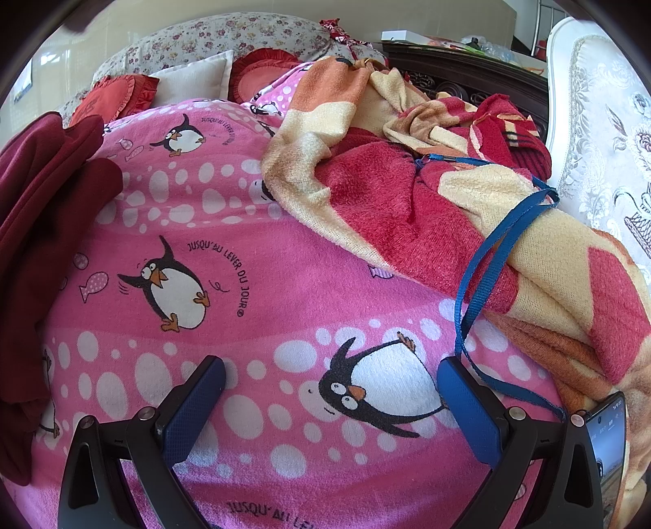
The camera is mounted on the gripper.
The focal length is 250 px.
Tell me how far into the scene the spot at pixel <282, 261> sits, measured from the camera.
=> The depth is 136 millimetres.
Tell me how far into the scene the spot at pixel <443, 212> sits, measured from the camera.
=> The depth is 122 millimetres.
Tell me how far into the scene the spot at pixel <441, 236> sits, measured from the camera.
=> The depth is 111 millimetres.
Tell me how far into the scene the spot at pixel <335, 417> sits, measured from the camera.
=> The depth is 94 millimetres.
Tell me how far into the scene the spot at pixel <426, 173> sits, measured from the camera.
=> The depth is 156 millimetres.
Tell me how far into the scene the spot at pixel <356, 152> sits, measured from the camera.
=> The depth is 173 millimetres.
